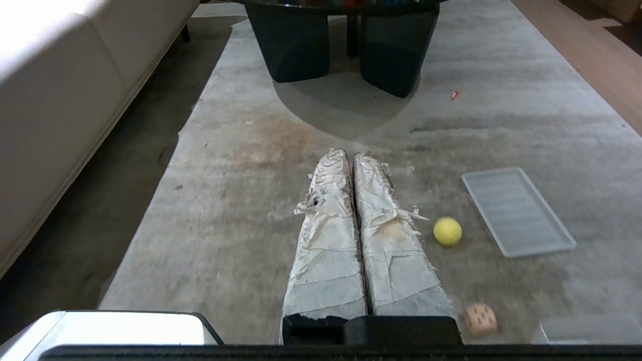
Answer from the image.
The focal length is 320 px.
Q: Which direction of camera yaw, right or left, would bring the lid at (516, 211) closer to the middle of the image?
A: Right.
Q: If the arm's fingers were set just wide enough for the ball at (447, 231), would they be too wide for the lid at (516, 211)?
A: No.
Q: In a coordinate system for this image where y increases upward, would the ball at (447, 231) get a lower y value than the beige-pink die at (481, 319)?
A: No.
